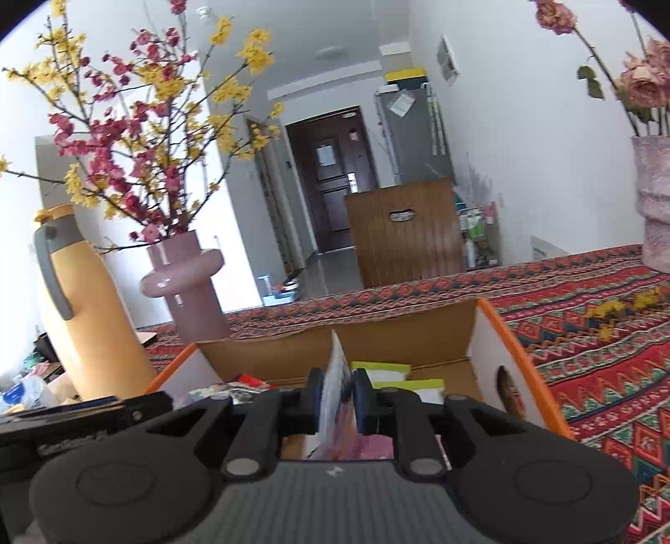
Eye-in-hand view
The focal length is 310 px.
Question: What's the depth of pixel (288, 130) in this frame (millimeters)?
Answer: 4226 mm

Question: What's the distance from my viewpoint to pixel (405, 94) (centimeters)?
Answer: 240.6 cm

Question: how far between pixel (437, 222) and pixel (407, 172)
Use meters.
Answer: 1.986 m

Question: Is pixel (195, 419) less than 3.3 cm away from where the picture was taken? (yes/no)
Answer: no

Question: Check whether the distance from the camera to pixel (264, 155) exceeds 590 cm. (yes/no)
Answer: no

